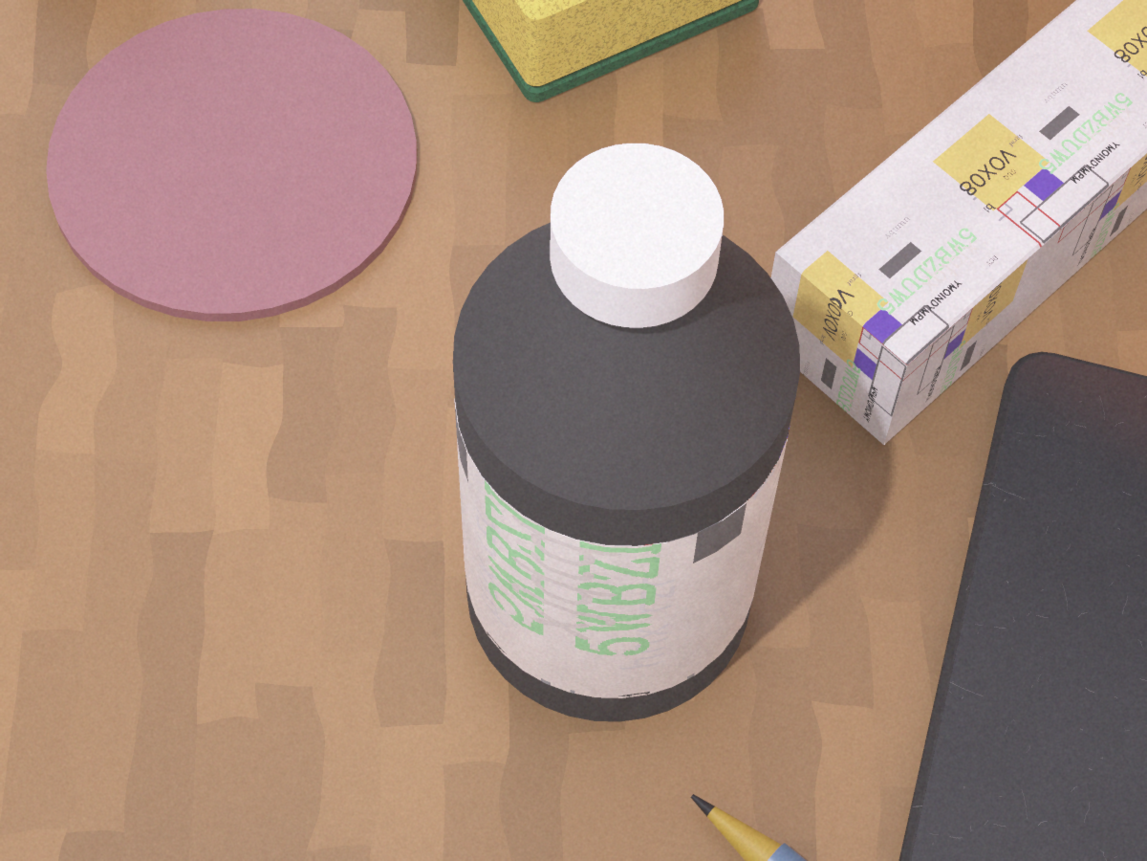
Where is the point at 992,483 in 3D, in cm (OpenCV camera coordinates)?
(9.9, 1.3, 53.7)

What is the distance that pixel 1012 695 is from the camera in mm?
512

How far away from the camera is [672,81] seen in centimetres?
60.0

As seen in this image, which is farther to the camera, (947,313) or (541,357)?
(947,313)

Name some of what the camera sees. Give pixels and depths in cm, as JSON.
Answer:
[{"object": "bottle", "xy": [620, 439], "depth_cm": 41.2}]

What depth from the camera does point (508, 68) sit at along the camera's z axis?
0.599 meters

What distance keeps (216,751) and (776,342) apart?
6.72 inches

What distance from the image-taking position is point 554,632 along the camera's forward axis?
1.564 ft

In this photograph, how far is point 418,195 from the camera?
1.910 feet

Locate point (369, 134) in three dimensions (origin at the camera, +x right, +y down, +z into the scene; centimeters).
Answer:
(-5.3, -7.6, 58.6)

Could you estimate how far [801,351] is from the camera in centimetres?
55.1

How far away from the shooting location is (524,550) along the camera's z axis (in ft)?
1.473

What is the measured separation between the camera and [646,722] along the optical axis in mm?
516

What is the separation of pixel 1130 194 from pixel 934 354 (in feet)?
0.247

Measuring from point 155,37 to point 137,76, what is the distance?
1.3cm

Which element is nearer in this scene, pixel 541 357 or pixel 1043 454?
pixel 541 357

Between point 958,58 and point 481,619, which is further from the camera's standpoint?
point 958,58

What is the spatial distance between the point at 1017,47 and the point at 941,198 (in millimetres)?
92
